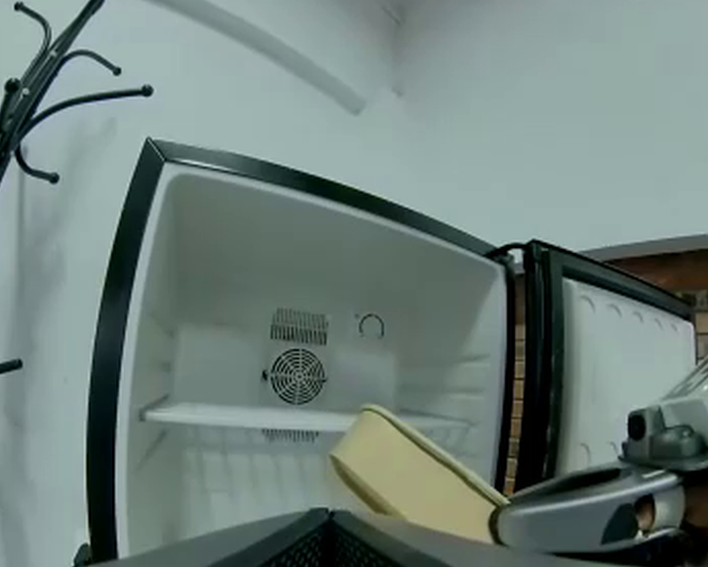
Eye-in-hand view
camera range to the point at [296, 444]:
398 mm.
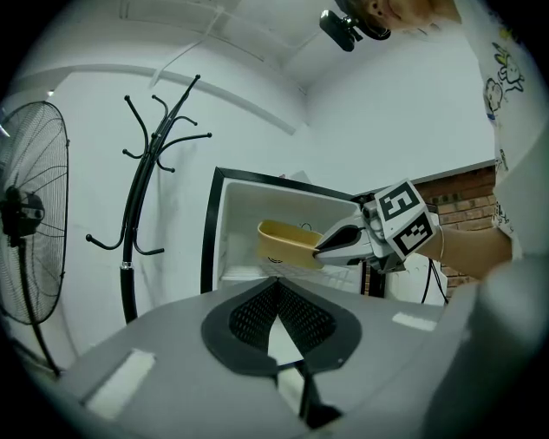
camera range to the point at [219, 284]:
227 mm.
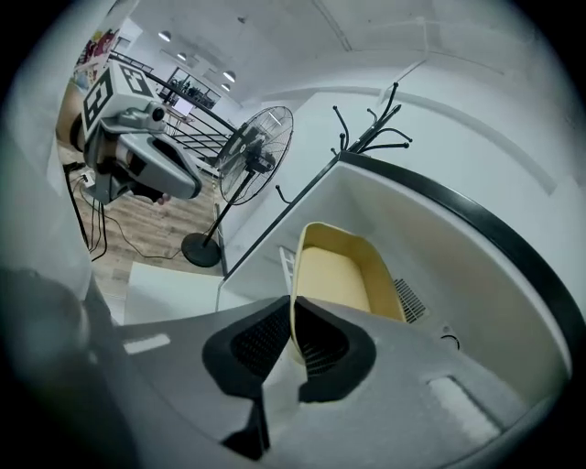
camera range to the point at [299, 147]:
1019 mm.
